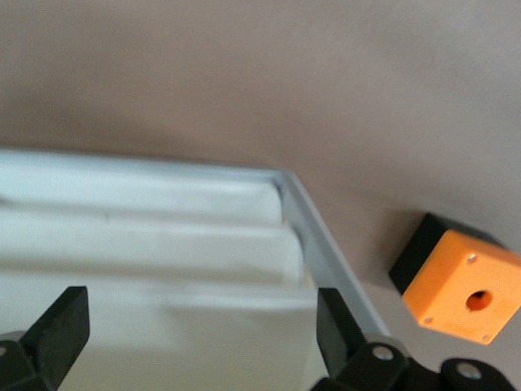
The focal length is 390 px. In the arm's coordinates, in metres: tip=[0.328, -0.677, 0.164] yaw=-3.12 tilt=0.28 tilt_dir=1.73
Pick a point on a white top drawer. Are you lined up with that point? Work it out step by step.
White top drawer: pixel (155, 350)
Going straight down, the gripper lands at: (206, 171)
Offset right in the picture ~ -0.025 m
Offset up in the picture ~ -0.033 m
Picture right, in the arm's axes = (cos(yaw), sin(yaw)) = (cos(-3.12), sin(-3.12)) = (-1.000, -0.022)
Picture up, in the arm's axes = (-sin(yaw), cos(yaw)) = (0.022, -1.000)
Move = offset right * picture right + offset up * picture up = -0.025 * (-1.000, -0.022) + (-0.033) * (0.022, -1.000) = (0.024, 0.034) m
New position = tip + move = (0.328, -0.677) + (0.024, 0.034) = (0.352, -0.643) m
Distance to move = sqrt(0.024**2 + 0.034**2) = 0.042 m
Lined up (within 0.02 m)? 0.042 >= 0.02, so no
